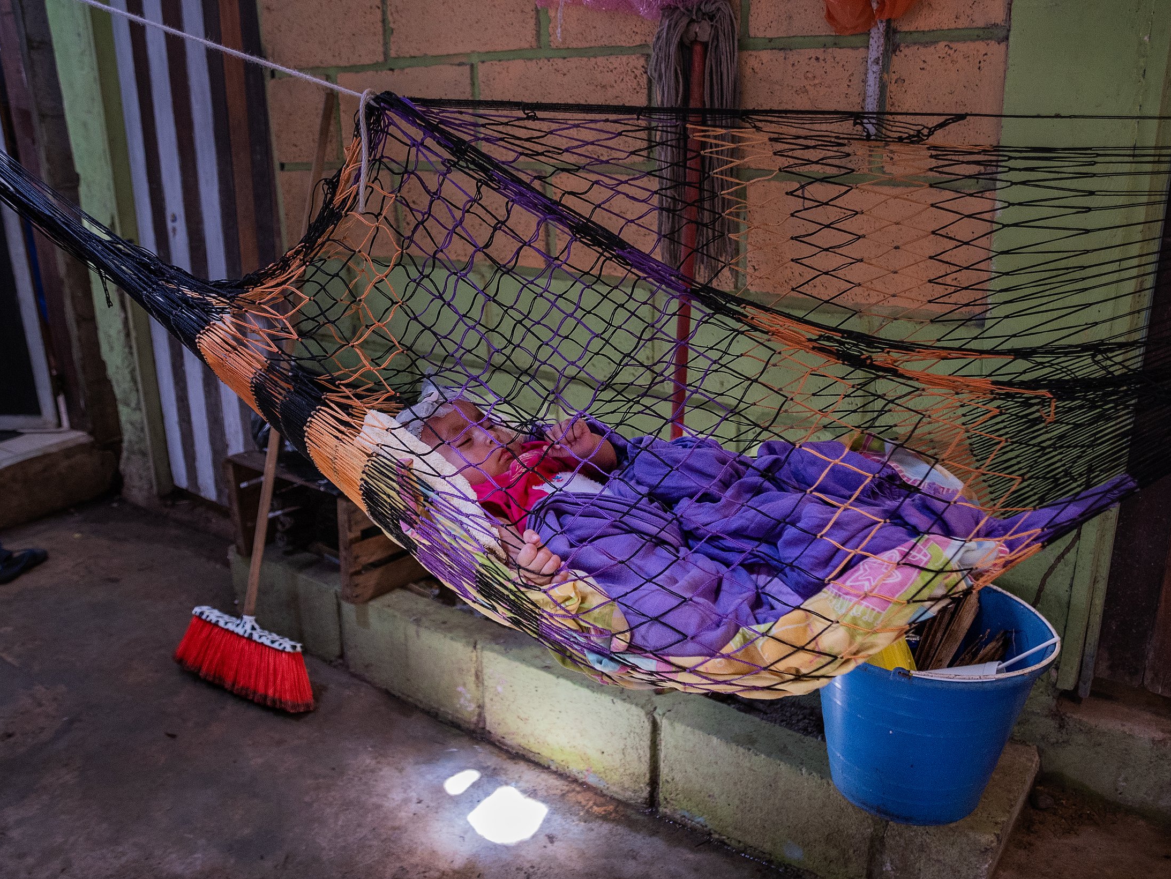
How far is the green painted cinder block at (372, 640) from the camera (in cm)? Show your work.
Endpoints: (400, 589), (393, 692)
Actual size ≈ 24.6 cm
Apparent size = sqrt((400 - 393)^2 + (692 - 589)^2) = 103 px
Focal length ≈ 910 px
Distance from the camera = focal length * actual size / apparent size = 910 * 24.6 / 103 = 217.3 cm
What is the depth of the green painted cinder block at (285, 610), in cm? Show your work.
Endpoints: (235, 602), (339, 602)
Actual size ≈ 26.4 cm
Apparent size = 339 - 235 = 104 px
Distance from the camera = focal length * actual size / apparent size = 910 * 26.4 / 104 = 231.0 cm
